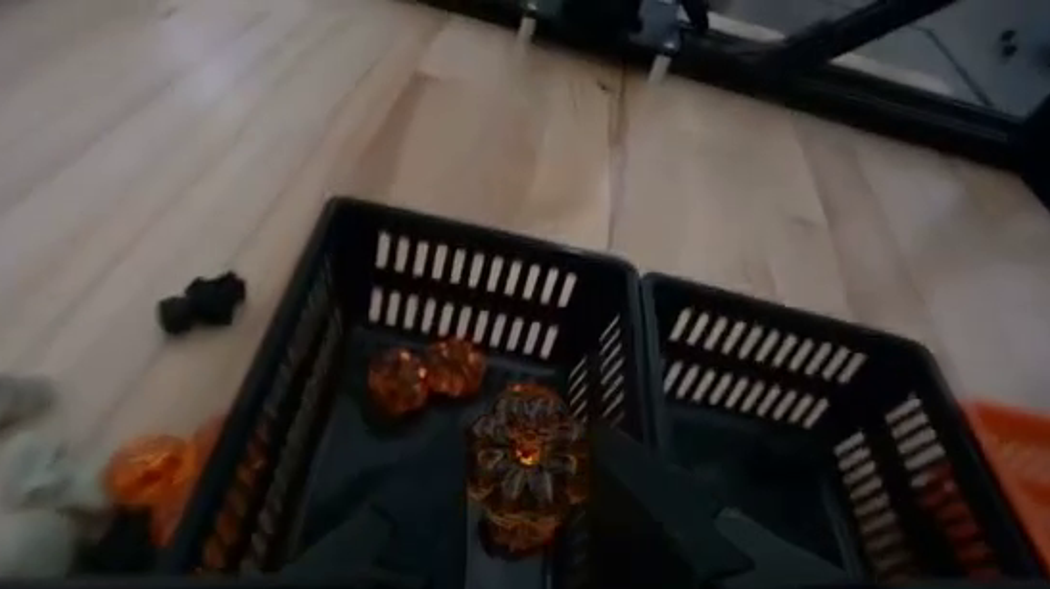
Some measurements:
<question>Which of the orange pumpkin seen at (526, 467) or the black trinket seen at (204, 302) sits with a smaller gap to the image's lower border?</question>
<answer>The orange pumpkin.</answer>
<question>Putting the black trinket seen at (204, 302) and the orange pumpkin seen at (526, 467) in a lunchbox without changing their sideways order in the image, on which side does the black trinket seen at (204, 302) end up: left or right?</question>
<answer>Left.</answer>
